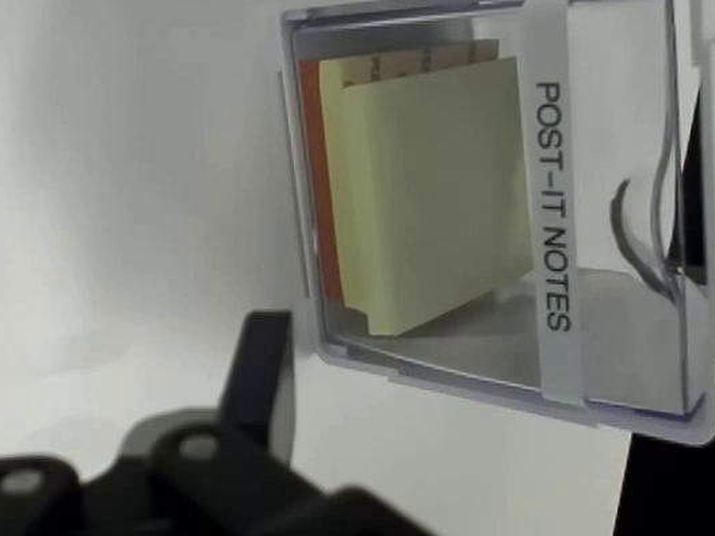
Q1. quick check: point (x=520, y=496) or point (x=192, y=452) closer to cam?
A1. point (x=192, y=452)

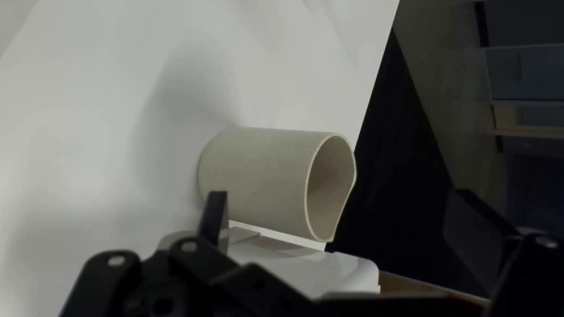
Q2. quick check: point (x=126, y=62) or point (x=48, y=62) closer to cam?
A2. point (x=48, y=62)

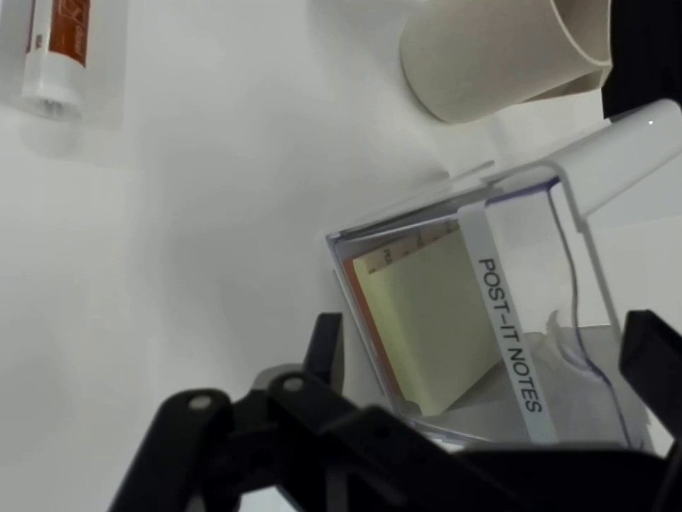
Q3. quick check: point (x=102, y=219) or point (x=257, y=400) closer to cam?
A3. point (x=257, y=400)

